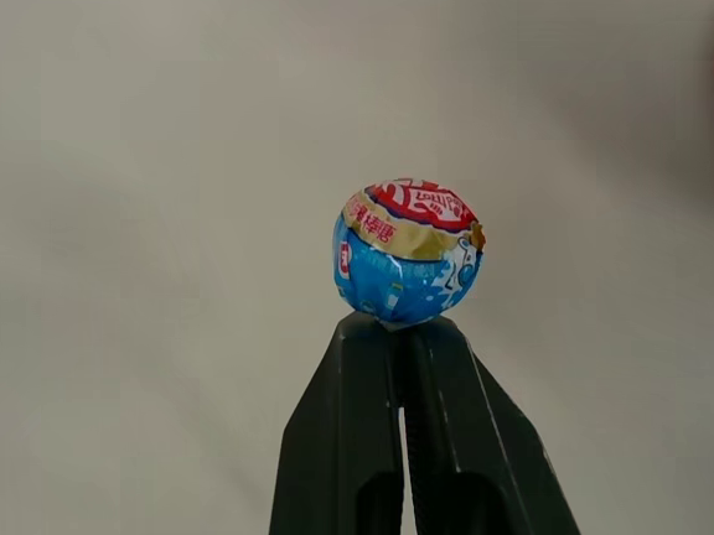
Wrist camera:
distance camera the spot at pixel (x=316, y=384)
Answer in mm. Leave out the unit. 72
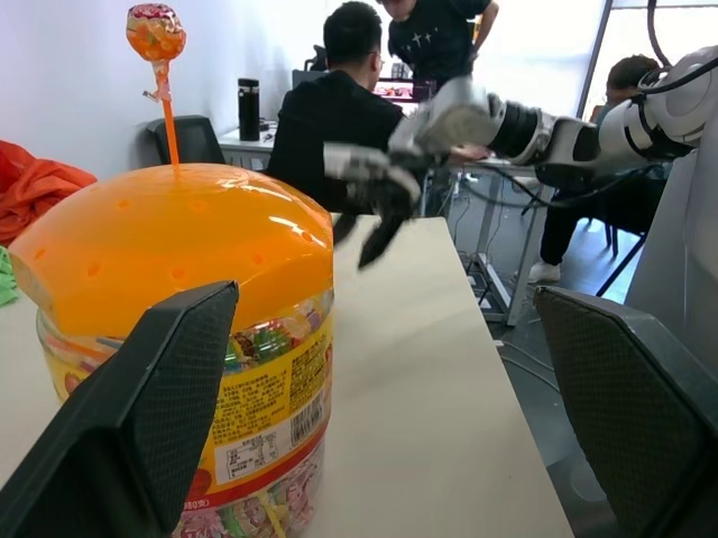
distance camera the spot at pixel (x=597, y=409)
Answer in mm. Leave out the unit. 77
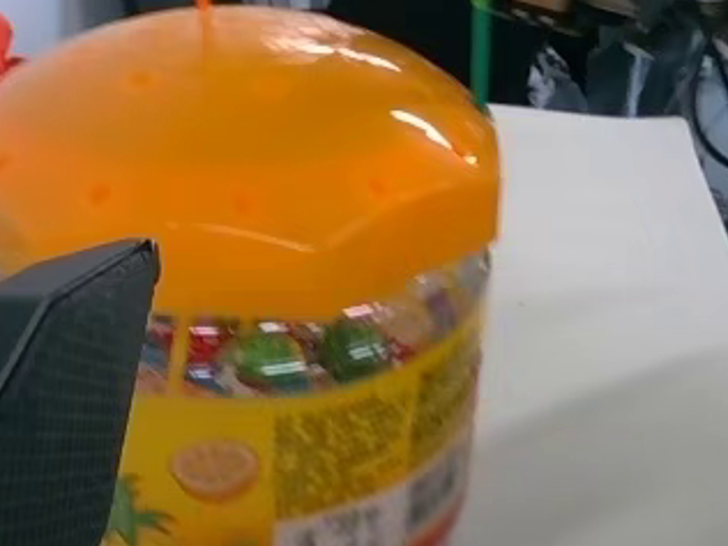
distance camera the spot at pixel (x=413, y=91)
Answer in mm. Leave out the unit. 215
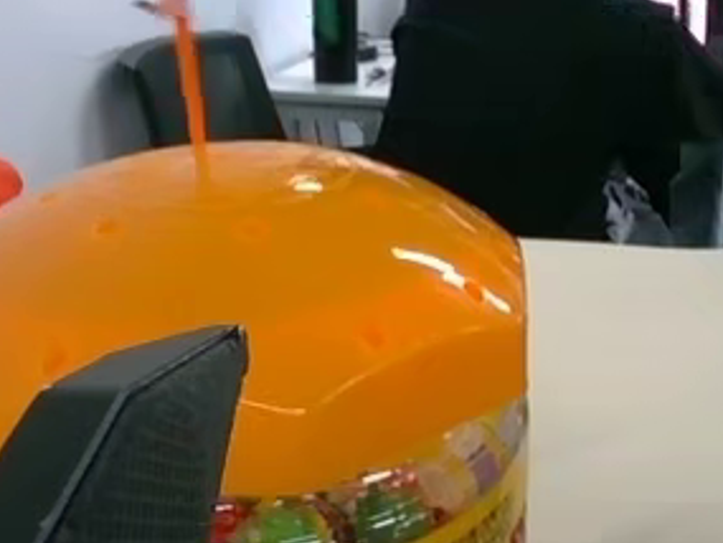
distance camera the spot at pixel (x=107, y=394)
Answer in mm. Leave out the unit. 79
